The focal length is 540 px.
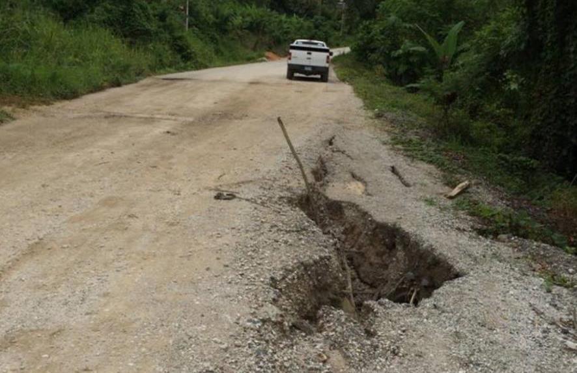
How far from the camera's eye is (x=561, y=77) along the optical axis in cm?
855

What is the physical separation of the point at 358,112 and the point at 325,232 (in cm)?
715

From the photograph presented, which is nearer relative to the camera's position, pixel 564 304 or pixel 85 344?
pixel 85 344

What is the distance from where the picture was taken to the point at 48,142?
7.80m

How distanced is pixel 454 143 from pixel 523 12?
8.70 ft

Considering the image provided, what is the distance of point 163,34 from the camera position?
22734 millimetres

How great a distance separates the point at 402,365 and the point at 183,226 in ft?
7.90

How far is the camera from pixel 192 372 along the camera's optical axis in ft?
9.80

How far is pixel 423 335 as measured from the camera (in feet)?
12.4

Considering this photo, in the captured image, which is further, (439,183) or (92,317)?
(439,183)

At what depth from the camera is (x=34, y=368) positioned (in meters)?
2.92

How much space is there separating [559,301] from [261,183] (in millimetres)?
3379

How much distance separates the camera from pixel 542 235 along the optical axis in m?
5.91

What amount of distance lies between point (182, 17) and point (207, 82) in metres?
13.8

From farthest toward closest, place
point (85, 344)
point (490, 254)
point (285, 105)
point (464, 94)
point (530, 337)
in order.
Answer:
1. point (285, 105)
2. point (464, 94)
3. point (490, 254)
4. point (530, 337)
5. point (85, 344)

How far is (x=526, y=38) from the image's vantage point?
31.2 ft

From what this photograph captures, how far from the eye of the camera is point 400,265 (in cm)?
540

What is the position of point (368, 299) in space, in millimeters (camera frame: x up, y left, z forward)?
(-1036, -729, 4973)

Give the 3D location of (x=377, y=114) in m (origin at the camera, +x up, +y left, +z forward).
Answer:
(1.65, -2.03, 12.40)

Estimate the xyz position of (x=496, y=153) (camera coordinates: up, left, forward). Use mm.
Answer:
(606, -3798, 9930)

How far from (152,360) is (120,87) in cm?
1252

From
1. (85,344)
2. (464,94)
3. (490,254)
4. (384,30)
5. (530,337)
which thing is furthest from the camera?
(384,30)

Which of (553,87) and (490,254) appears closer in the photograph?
(490,254)
